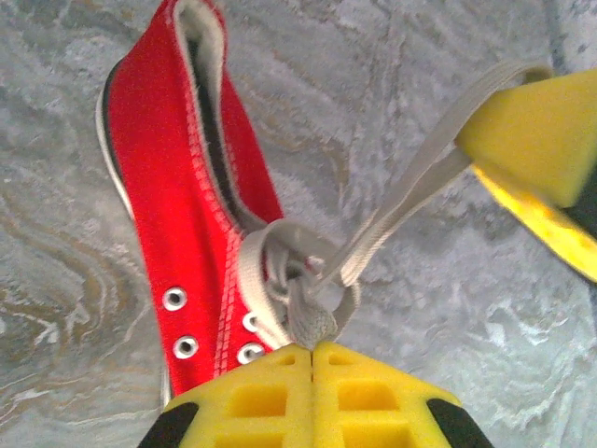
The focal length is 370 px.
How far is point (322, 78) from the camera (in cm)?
24.4
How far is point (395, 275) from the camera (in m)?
0.263
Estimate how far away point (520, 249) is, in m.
0.369
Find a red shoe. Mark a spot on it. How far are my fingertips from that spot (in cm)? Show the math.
Where the fingertips would meet: at (308, 362), depth ≈ 9.3 cm
Red shoe: at (183, 154), depth ≈ 12.8 cm
Forward = object depth − fingertip depth = 12.8 − 9.3 = 3.5 cm
Right of the fingertips ≈ -4.3 cm
Down from the fingertips ≈ -6.0 cm
Distance = √(forward² + right² + down²) = √(3.5² + (-4.3)² + (-6.0)²) = 8.2 cm
